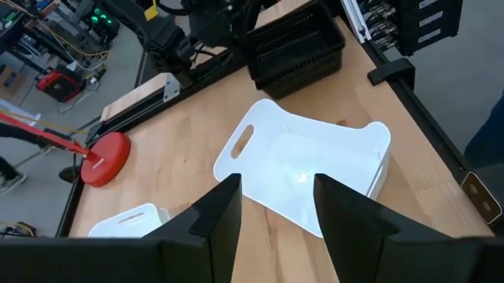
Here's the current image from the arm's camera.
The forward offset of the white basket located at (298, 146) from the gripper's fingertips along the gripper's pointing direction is 26.6 cm.
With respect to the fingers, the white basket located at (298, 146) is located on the right.
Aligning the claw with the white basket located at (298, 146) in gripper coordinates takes 5.5 cm to the right and 8.0 cm down.
